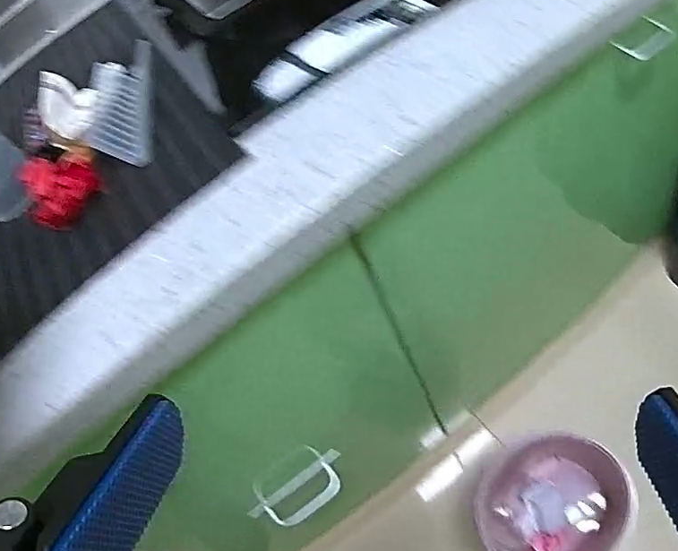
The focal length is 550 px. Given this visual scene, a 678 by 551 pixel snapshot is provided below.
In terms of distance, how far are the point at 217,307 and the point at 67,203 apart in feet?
0.488

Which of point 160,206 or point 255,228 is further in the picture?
point 160,206

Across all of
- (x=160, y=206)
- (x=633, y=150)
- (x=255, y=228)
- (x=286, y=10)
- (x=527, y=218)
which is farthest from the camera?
(x=633, y=150)

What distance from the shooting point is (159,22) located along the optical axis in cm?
51.2

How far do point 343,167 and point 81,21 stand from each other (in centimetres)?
49.1

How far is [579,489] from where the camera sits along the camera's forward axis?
30.34 inches

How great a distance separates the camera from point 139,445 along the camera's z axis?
3.74 inches

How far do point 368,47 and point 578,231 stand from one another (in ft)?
1.392

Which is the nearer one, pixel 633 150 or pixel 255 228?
pixel 255 228

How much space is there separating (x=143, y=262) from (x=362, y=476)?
584 millimetres

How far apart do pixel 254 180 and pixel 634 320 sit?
0.922m

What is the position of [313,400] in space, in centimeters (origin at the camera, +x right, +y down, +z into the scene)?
(-2.7, 12.2, 53.0)

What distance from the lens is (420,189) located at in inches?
15.73

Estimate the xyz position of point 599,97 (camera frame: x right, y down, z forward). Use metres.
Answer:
(0.249, -0.172, 0.470)

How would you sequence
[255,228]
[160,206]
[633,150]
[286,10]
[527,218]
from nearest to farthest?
[255,228]
[160,206]
[286,10]
[527,218]
[633,150]

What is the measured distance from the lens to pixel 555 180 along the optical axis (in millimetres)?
531

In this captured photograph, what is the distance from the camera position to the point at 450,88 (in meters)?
0.358

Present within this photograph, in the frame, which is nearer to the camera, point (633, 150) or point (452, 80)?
point (452, 80)

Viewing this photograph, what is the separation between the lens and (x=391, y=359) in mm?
579

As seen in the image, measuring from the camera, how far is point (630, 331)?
0.990 m

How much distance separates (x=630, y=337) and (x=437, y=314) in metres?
0.631

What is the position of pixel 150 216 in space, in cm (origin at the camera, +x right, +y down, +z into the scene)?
(-13.3, -4.0, 37.1)

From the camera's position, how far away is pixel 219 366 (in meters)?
0.397
